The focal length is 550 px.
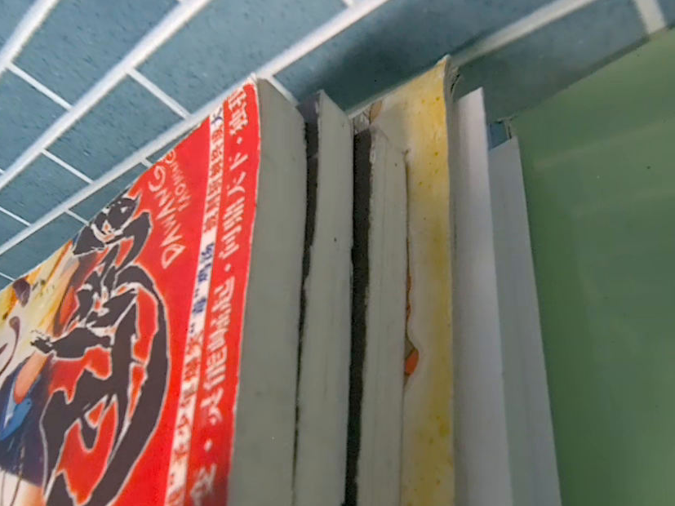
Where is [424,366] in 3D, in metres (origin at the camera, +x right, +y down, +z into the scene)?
(0.022, 0.026, 0.134)

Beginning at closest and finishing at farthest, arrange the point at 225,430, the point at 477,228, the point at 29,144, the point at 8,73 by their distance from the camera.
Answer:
1. the point at 225,430
2. the point at 477,228
3. the point at 8,73
4. the point at 29,144

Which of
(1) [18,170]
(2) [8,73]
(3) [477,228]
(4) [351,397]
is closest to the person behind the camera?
(4) [351,397]

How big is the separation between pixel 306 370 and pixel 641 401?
86 mm

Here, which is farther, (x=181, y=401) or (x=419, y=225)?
(x=419, y=225)

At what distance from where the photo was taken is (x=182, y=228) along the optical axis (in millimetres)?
148

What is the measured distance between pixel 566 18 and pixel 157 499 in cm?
20.3

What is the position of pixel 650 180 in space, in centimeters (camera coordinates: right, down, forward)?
(9.5, -2.0, 16.5)

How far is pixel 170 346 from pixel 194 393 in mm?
20

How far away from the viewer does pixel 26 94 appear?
0.323 metres

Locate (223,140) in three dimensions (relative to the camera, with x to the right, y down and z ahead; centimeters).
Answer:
(-3.0, -2.7, 14.7)

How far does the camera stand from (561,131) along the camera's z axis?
0.198 meters

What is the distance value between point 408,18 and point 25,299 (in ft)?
0.596

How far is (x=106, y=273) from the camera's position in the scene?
0.174m

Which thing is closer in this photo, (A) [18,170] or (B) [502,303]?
(B) [502,303]

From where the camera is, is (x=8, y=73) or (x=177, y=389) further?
(x=8, y=73)

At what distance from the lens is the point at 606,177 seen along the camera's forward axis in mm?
176

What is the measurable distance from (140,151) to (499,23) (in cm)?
22.8

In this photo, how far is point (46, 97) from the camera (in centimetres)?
32.3

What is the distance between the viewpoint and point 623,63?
0.195 m

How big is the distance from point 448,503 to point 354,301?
4.9 cm

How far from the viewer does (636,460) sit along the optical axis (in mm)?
130

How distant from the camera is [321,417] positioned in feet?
0.380
